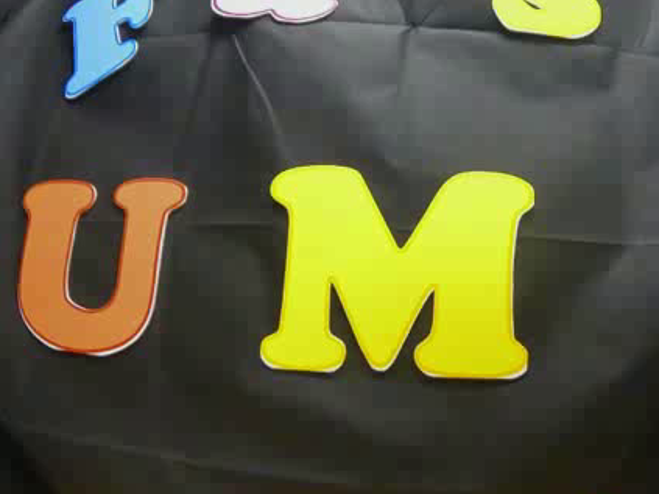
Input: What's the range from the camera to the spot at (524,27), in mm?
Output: I'd estimate 648 millimeters.
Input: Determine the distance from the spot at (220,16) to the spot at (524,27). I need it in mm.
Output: Close to 479 millimeters.
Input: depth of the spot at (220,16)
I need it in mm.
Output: About 726 millimeters.
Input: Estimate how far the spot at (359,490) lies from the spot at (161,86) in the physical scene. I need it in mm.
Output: 723 millimeters or so.
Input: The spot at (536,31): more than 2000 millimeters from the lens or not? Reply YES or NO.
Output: NO
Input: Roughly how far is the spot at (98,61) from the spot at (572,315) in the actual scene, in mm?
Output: Somewhere around 865 millimeters.
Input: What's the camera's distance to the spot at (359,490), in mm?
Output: Depth: 559 millimeters.
